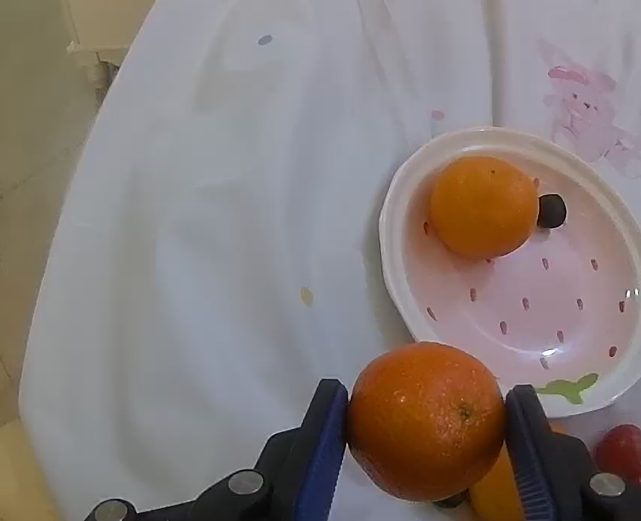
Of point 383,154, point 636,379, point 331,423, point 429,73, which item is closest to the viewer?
point 331,423

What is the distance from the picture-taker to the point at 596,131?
1.115 feet

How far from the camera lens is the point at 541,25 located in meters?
0.388

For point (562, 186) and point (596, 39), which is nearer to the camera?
point (562, 186)

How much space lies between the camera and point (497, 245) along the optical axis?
0.251 meters

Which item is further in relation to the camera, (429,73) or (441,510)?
(429,73)

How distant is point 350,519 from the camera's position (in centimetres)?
19.6

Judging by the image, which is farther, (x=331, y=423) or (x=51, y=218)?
(x=51, y=218)

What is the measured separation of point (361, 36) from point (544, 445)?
0.329 meters

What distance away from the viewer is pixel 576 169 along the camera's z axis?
0.298 meters

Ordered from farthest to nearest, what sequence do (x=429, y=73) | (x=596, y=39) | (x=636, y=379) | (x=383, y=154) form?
(x=596, y=39) > (x=429, y=73) > (x=383, y=154) > (x=636, y=379)

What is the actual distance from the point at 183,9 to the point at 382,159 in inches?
7.45

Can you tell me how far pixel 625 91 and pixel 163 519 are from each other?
0.492 metres

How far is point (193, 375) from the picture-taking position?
0.675 feet

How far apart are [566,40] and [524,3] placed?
5.9 cm

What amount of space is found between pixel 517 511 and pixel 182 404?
6.38 inches

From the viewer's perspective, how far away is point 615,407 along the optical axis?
9.32 inches

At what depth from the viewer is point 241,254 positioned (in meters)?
0.232

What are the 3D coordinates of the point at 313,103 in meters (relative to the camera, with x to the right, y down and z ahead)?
(-0.007, -0.097, 0.279)

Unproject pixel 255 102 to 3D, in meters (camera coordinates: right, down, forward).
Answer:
(-0.042, -0.094, 0.270)

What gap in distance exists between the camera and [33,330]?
241 mm

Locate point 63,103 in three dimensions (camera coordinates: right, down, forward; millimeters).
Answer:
(-595, -344, 893)

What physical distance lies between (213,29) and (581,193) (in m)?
0.291
